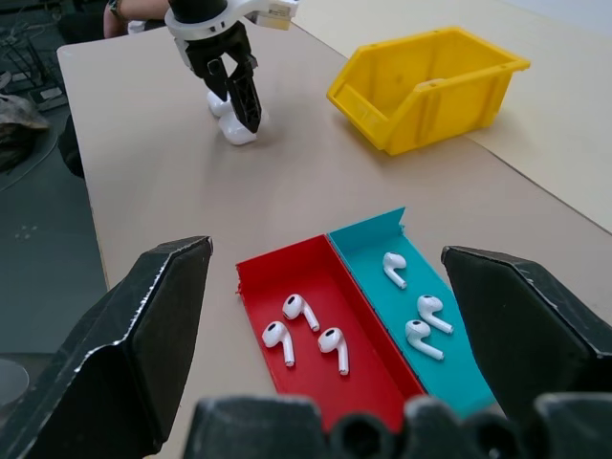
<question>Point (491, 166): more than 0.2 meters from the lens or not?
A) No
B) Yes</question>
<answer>B)</answer>
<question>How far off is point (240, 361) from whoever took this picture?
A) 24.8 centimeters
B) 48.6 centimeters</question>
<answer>A)</answer>
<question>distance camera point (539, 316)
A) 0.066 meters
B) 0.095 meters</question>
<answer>A)</answer>
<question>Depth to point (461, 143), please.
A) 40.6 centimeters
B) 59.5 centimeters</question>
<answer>A)</answer>
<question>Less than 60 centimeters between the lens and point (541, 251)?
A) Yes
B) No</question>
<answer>A)</answer>
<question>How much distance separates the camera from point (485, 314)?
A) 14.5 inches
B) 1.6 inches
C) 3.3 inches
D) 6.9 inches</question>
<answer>C)</answer>
